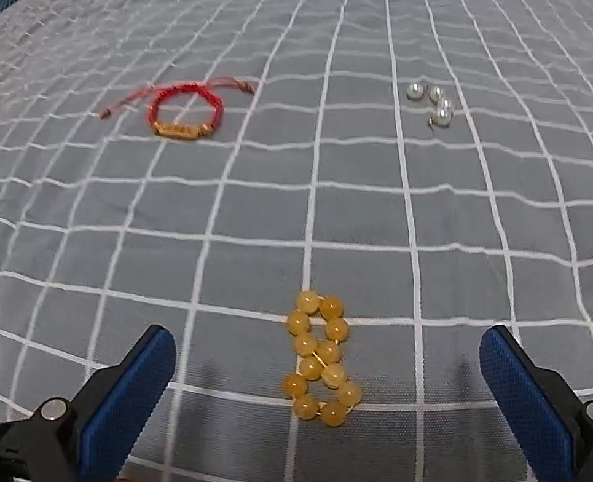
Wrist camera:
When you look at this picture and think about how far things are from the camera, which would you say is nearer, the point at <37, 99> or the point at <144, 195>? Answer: The point at <144, 195> is in front.
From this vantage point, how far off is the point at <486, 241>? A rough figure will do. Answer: 0.17 meters from the camera.
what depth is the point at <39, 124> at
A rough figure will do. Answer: That's 0.27 meters.
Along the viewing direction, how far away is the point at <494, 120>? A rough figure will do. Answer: Looks like 0.22 meters.
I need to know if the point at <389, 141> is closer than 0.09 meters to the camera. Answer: nope
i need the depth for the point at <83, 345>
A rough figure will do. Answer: Looks like 0.16 meters.
